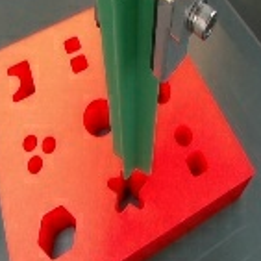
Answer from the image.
depth of the red block located at 78,119 (cm): 30.6
depth reading for the spot at pixel 186,21 (cm): 11.1
depth at the rod located at 128,64 (cm): 14.5
far object the spot at pixel 228,243 vs the spot at pixel 243,130: spot at pixel 243,130
